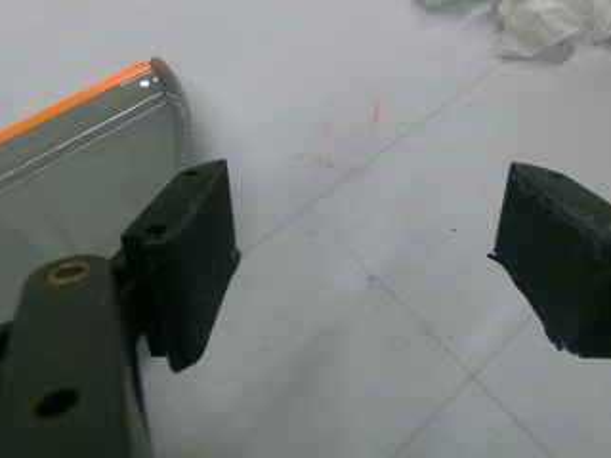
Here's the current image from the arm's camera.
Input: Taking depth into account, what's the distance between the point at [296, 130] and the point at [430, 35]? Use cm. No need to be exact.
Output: around 10 cm
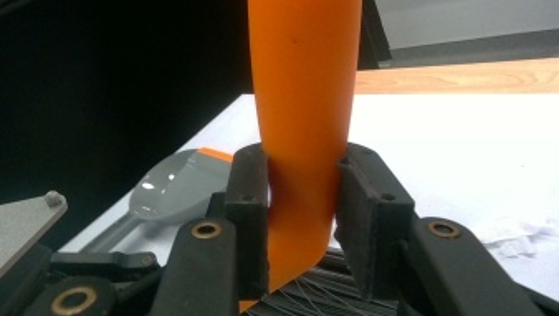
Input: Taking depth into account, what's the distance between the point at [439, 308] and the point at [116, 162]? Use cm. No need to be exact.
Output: around 78 cm
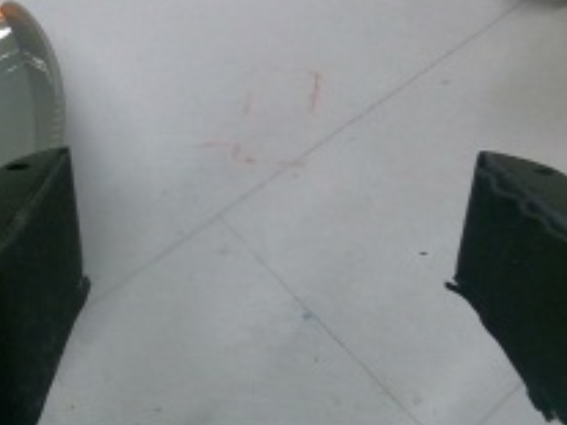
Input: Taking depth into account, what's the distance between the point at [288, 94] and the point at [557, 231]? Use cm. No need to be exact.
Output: around 14 cm
